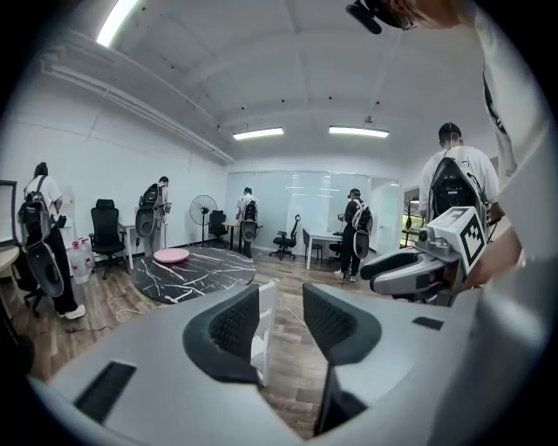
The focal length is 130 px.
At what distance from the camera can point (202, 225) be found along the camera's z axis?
123.86 inches

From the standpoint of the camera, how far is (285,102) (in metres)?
2.450

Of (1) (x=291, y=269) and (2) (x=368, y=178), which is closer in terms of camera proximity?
(1) (x=291, y=269)

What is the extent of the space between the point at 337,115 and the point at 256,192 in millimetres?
3002

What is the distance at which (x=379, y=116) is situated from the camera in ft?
6.976

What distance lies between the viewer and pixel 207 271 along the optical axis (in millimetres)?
704

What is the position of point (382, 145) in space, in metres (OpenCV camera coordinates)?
(2.943, -2.184, 2.908)

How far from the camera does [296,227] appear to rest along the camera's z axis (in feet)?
10.670

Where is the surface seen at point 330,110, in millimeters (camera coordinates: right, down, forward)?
(1153, -2537, 2345)

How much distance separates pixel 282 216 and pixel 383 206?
303.8 cm

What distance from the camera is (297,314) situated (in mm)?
1283

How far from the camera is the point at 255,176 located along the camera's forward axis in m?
3.847

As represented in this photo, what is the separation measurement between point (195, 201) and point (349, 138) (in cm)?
454.3

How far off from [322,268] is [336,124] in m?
3.617

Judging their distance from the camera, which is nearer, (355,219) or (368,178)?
(355,219)

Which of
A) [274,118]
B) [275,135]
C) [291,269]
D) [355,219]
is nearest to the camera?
[355,219]

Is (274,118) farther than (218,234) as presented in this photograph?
No

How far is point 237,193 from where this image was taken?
401.5 centimetres

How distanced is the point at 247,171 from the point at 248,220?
1.927 m

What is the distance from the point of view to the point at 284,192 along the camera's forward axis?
11.927ft

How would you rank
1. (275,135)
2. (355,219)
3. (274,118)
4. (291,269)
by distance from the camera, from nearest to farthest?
(355,219) → (291,269) → (274,118) → (275,135)

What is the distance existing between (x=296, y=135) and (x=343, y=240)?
10.699ft

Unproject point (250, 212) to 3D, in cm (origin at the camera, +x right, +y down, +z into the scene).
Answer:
(-66.0, -21.0, 289.2)
